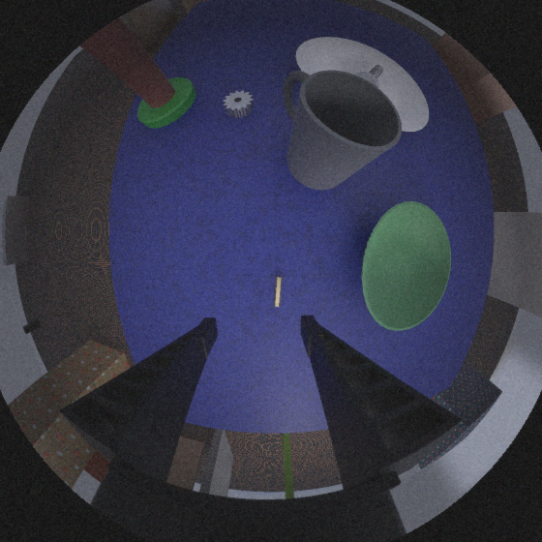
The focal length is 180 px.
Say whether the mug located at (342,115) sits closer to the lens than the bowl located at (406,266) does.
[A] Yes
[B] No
A
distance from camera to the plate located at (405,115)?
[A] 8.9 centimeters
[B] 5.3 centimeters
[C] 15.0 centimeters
C
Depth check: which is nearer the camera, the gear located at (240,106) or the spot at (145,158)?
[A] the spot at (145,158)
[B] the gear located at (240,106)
B
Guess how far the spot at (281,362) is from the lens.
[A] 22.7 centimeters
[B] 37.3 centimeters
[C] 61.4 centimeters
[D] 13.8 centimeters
A
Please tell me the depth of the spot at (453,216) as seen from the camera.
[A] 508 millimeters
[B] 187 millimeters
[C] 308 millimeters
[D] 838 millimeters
B
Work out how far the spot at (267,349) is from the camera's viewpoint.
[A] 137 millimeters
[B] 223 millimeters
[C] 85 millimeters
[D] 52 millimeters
B
